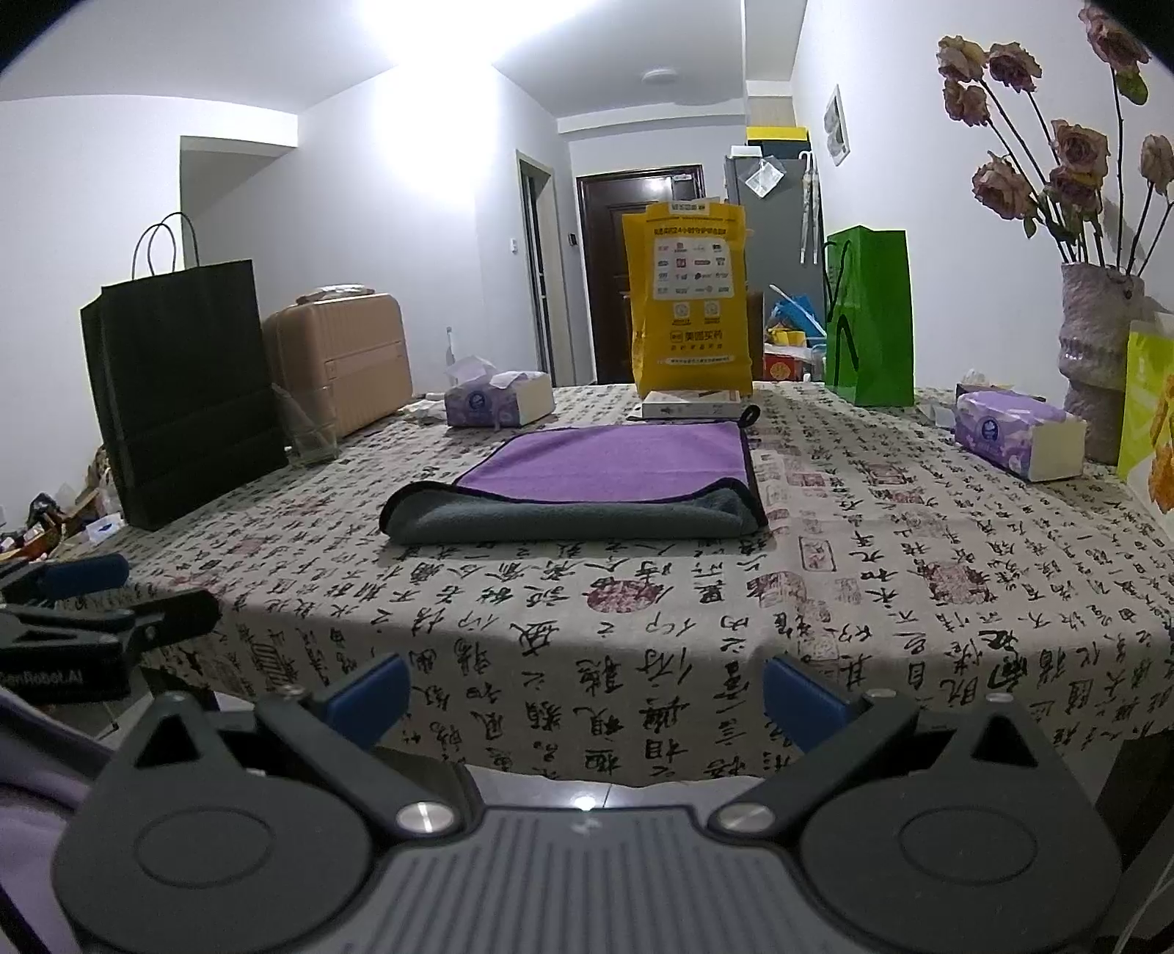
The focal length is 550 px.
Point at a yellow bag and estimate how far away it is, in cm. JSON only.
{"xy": [687, 266], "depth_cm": 70.3}
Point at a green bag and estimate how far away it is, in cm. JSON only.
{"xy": [870, 299], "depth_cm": 64.4}
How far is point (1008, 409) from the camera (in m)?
0.42
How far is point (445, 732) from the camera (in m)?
0.33
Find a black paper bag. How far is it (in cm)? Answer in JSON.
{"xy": [185, 409], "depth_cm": 55.5}
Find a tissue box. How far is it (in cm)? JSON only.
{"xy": [511, 398], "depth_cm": 72.3}
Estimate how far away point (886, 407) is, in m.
0.69
